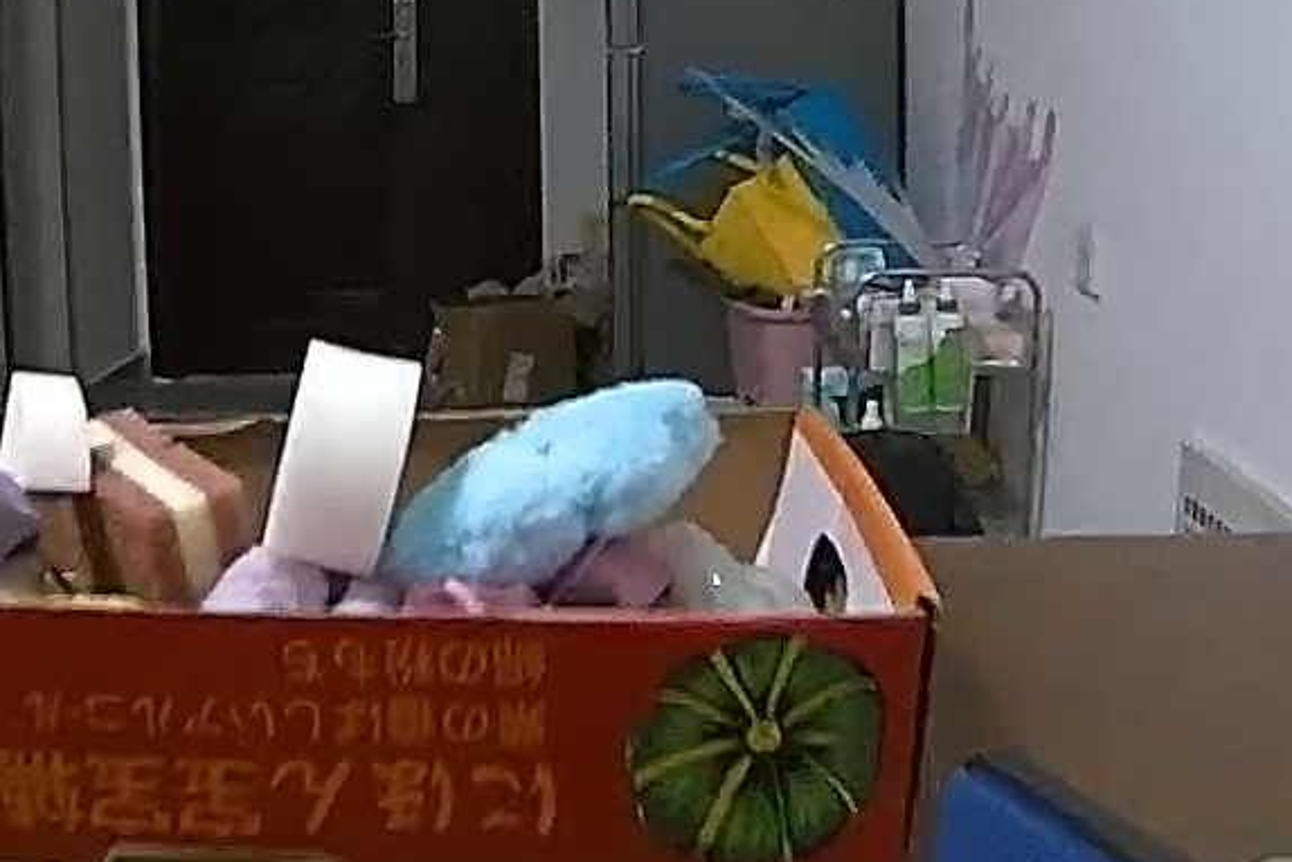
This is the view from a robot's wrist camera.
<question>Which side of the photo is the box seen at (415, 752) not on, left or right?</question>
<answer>right</answer>
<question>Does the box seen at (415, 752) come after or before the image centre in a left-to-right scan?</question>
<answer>before</answer>
